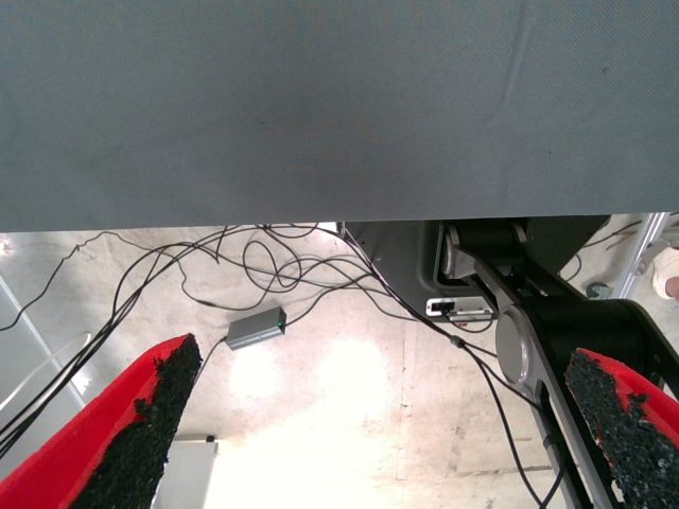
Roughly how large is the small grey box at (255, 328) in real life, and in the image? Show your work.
True size ≈ 22.4 cm
Edges: (226, 338), (285, 319)
Size in the image = √((285 - 226)² + (338 - 319)²) = 62 px
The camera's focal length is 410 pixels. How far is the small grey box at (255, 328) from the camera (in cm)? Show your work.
Depth = focal length · true size / size in the image = 410 · 22.4 / 62 = 148.1 cm
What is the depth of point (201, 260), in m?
1.34
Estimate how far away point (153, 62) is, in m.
0.19
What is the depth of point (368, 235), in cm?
94.2
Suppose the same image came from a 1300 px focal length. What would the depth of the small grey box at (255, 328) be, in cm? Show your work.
Depth = focal length · true size / size in the image = 1300 · 22.4 / 62 = 469.7 cm
